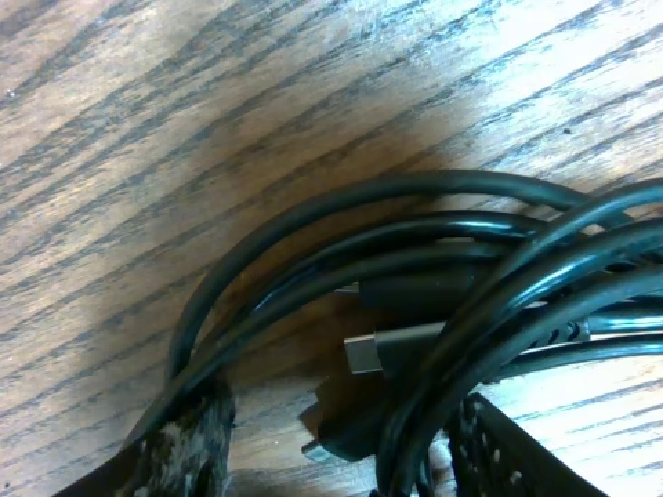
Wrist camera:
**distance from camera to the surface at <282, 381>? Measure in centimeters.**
The depth is 9.6 centimeters.

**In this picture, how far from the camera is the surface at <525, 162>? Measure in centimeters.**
About 8.1 centimeters.

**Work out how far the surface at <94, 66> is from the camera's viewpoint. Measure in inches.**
Somewhere near 3.2 inches.

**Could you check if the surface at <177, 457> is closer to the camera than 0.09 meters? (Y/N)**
Y

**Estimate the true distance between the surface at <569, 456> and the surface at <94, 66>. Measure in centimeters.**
The distance is about 12.4 centimeters.

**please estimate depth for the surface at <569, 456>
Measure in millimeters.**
Close to 97 millimeters.

